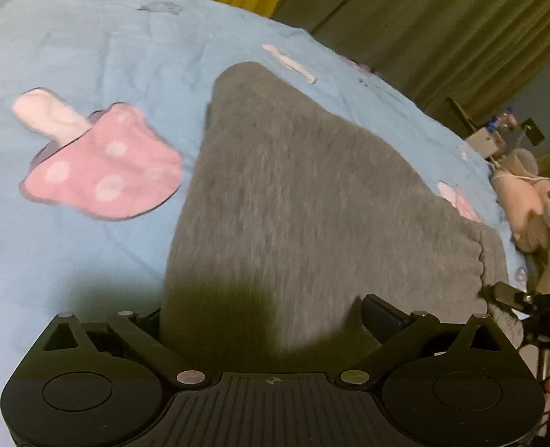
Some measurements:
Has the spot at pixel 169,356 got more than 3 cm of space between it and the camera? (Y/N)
Y
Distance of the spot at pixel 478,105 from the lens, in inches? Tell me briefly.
In this image, the depth of the spot at pixel 478,105 is roughly 46.4 in.
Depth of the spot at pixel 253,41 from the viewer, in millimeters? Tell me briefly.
From where the picture was taken, the spot at pixel 253,41 is about 312 mm away.
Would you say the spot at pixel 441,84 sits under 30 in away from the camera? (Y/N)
N
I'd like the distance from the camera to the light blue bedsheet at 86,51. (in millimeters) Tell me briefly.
The light blue bedsheet at 86,51 sits 174 mm from the camera.
